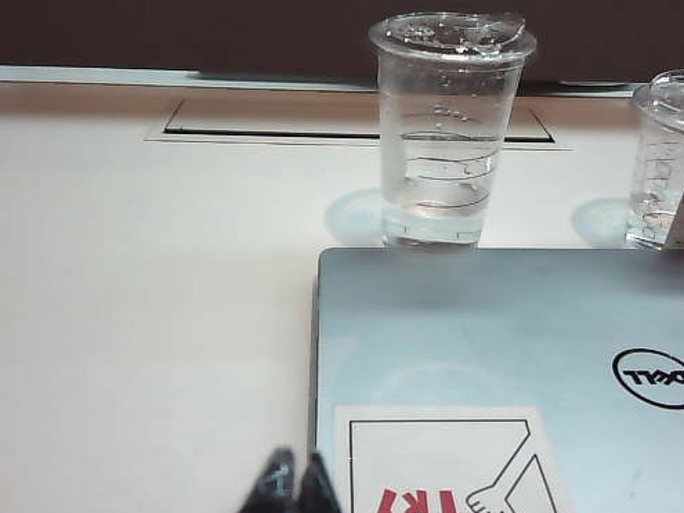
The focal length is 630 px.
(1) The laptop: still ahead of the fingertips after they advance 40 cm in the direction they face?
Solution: no
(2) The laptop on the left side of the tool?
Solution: no
